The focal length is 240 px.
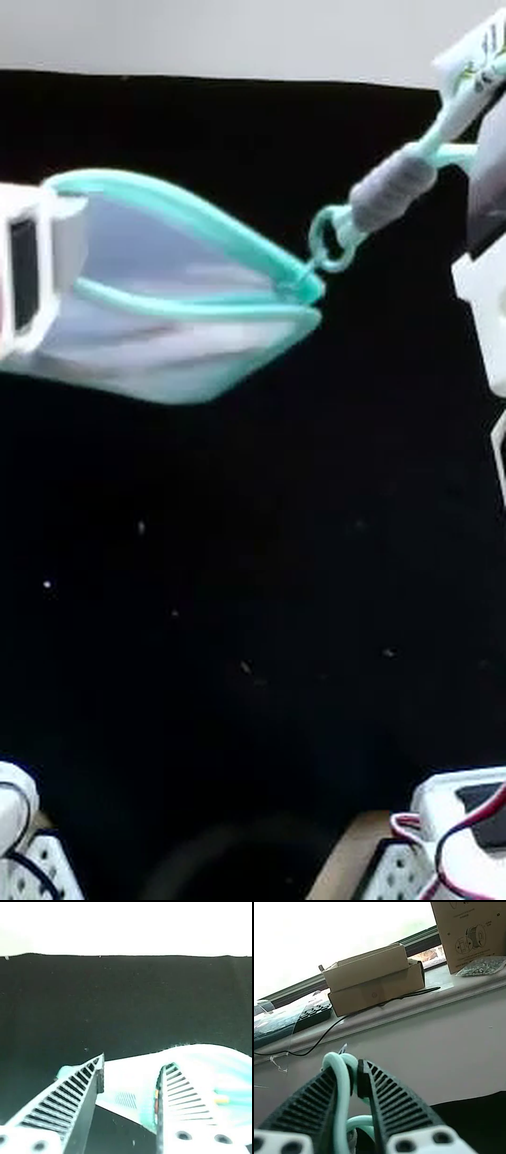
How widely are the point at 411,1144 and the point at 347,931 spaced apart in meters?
0.836

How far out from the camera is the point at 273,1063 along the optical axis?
1.818 feet

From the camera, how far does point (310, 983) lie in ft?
2.985

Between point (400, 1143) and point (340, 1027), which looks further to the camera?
point (340, 1027)

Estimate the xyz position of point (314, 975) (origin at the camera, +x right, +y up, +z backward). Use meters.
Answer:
(-0.254, 0.205, -0.913)

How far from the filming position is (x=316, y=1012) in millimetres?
526

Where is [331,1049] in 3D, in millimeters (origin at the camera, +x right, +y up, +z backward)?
(-105, -48, -515)

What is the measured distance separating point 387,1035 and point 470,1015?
0.525 ft

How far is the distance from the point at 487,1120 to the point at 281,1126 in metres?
0.494

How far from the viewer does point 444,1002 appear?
1.391ft

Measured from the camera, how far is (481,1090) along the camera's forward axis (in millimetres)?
516

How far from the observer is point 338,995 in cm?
45.1

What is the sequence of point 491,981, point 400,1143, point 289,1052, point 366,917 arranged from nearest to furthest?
point 400,1143, point 491,981, point 289,1052, point 366,917

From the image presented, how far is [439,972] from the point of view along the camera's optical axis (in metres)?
0.527

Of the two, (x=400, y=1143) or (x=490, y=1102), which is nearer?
(x=400, y=1143)

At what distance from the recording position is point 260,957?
0.891 meters

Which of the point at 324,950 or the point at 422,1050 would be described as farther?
the point at 324,950

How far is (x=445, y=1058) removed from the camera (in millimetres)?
491

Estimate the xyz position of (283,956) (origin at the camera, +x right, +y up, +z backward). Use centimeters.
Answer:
(-36.3, 27.0, -88.3)

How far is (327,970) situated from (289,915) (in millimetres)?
504

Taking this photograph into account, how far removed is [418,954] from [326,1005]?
0.392 metres

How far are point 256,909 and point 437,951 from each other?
2.056ft

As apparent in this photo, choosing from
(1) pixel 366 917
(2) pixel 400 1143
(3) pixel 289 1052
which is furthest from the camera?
(1) pixel 366 917
